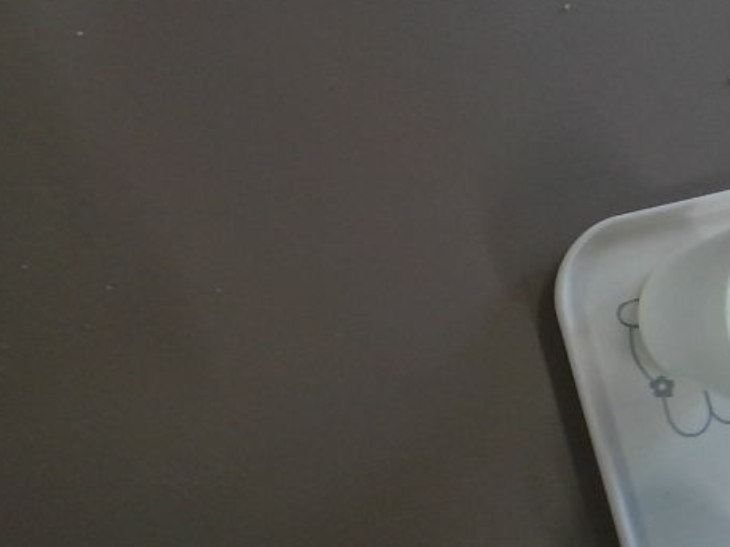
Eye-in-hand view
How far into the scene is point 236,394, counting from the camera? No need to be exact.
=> 0.30m.
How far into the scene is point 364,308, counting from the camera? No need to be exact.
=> 0.30m.
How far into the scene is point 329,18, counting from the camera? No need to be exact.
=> 0.31m.
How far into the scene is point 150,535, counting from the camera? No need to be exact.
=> 0.29m.
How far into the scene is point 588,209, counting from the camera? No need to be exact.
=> 0.32m.
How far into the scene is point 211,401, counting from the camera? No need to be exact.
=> 0.29m.
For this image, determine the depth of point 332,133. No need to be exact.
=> 0.31m.
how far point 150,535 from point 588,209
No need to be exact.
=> 0.22m.
